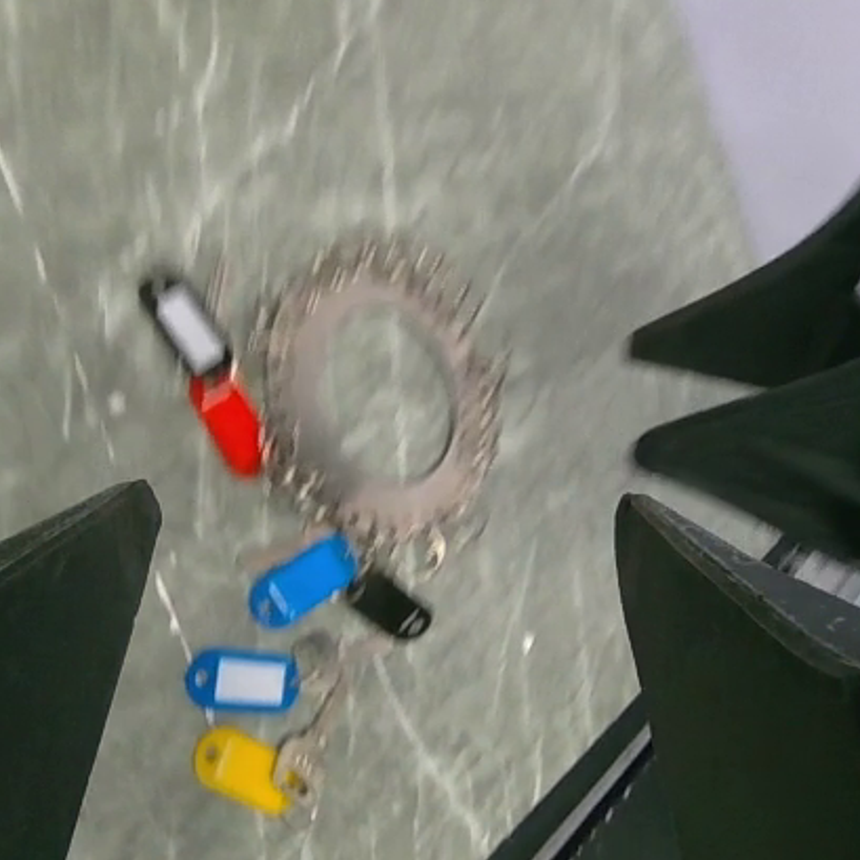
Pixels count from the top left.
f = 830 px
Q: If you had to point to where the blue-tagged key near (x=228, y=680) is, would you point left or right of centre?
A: left
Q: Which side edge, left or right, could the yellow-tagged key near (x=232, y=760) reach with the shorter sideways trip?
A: left
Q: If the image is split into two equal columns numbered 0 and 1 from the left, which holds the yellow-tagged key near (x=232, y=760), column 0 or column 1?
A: column 0
